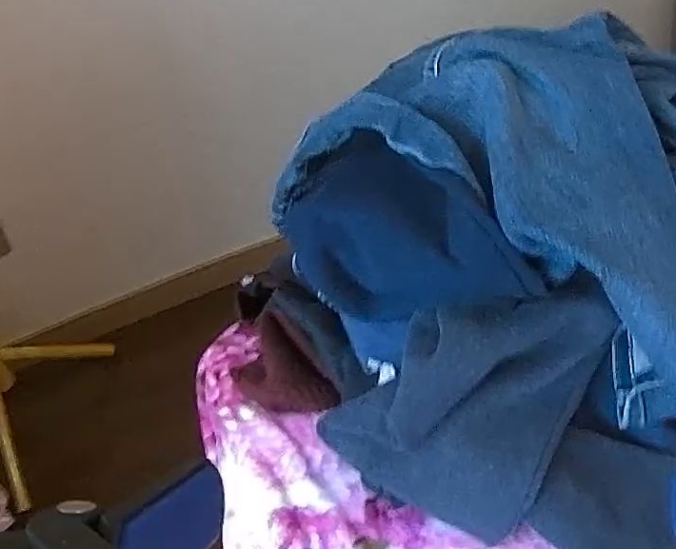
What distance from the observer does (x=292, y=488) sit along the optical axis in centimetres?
48.5

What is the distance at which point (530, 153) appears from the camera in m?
0.416

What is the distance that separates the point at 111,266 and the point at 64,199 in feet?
0.673

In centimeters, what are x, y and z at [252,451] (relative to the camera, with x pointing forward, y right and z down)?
(51.8, -6.6, 13.1)

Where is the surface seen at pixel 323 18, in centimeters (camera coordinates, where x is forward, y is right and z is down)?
(146.7, -4.5, -55.2)

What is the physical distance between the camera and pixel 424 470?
1.341 feet

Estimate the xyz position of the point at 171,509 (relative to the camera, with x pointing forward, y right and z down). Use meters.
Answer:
(0.114, -0.029, 0.039)

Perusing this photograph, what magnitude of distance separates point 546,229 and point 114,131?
3.934ft

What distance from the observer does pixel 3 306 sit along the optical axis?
1470 mm

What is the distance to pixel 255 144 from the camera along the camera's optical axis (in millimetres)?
1554

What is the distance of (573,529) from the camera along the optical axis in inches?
15.97

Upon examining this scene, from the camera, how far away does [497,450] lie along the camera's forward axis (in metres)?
0.403

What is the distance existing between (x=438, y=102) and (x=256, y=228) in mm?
1245

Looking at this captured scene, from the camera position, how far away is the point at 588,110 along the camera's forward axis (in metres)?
0.440

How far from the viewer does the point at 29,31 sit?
121.8 centimetres
